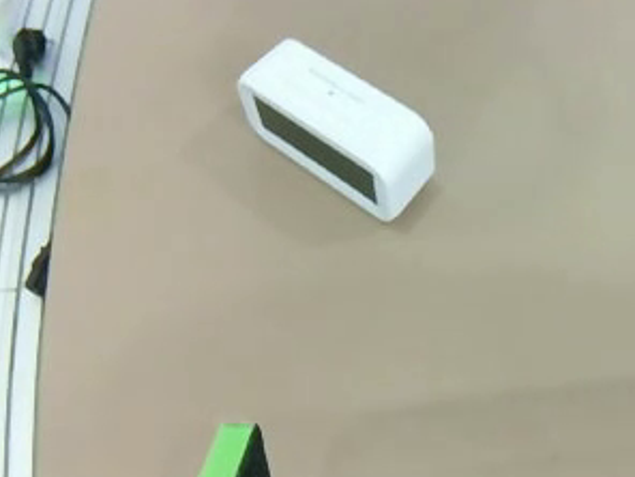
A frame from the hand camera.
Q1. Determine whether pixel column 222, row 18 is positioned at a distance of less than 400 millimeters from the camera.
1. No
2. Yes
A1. 1.

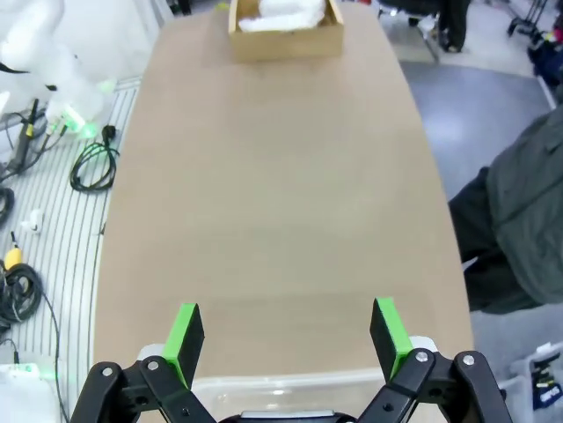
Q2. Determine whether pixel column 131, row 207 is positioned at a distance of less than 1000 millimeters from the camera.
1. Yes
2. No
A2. 1.

